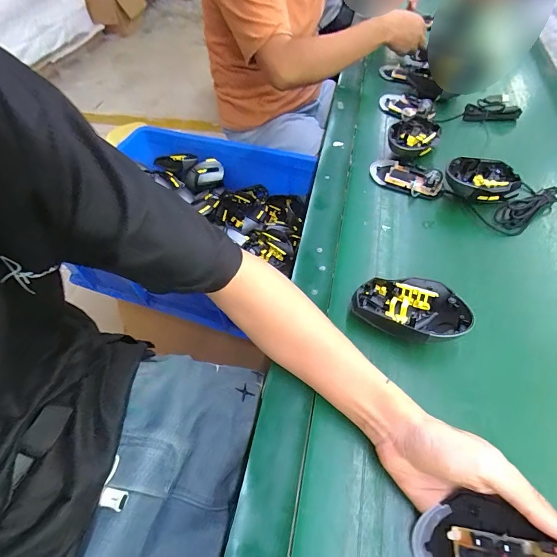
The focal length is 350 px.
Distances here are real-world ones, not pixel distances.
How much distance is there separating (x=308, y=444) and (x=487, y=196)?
1.327 feet

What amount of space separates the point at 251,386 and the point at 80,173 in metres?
0.33

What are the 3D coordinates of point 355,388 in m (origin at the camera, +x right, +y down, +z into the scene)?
(0.067, 0.095, 0.290)

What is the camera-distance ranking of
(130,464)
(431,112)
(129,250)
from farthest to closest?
(431,112) > (130,464) > (129,250)

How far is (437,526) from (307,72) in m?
0.77

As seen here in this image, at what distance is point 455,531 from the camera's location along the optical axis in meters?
0.23

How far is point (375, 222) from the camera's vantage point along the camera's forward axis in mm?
485

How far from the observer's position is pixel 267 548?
0.26 meters

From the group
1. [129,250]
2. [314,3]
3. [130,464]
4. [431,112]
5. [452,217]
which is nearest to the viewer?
[129,250]

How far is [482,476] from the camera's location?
21.4cm

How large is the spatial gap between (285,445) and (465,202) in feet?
1.32

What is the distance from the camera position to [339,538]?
0.26 meters

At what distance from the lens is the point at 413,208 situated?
494 millimetres

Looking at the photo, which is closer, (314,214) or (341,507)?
(341,507)

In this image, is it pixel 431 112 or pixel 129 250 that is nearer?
pixel 129 250

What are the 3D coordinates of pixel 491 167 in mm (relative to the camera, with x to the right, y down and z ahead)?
(309, -160, 493)

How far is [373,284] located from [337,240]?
4.24 inches

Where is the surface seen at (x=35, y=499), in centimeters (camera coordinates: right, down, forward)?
(-20.3, 18.5, 29.0)

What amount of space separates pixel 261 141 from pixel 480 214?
26.76 inches

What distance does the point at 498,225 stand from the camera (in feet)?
1.50

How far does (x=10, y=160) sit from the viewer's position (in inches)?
7.65

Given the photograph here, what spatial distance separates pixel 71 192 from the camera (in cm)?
22.3

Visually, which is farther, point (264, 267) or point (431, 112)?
point (431, 112)
